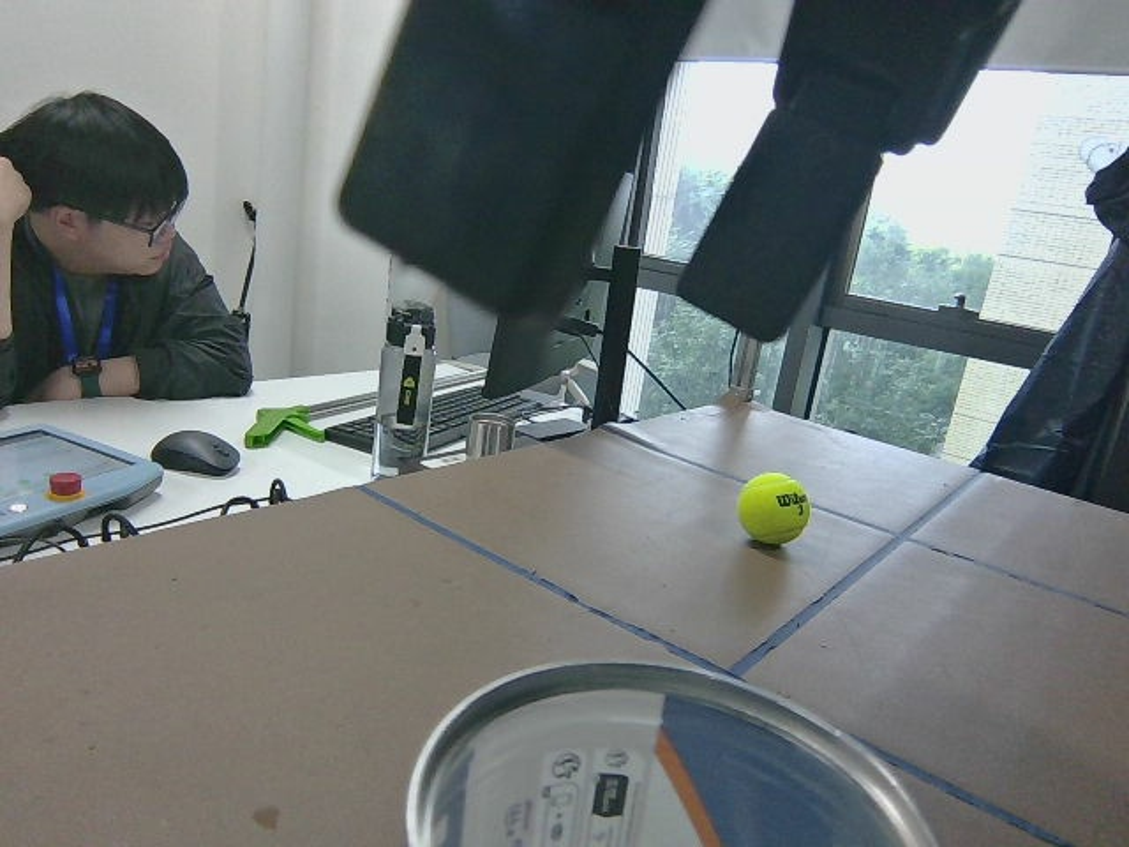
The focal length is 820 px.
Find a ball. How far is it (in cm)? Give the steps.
Position in the image: (773, 510)
Opposite edges: (773, 473), (773, 544)
Apparent size = 544 - 473 = 71 px
Real size ≈ 6.6 cm
Depth = focal length × real size / apparent size = 820 × 6.6 / 71 = 76.2 cm
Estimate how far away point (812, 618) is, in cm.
64.7
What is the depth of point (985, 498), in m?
1.045
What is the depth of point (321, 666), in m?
0.495
